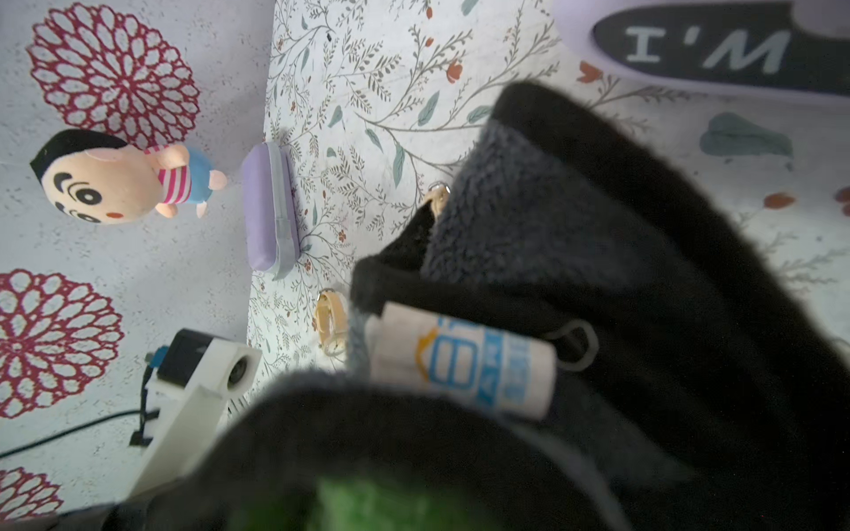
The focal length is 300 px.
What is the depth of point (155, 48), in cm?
43.4
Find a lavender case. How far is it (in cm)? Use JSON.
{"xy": [267, 168], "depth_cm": 41.5}
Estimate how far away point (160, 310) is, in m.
0.53
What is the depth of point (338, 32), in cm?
35.1
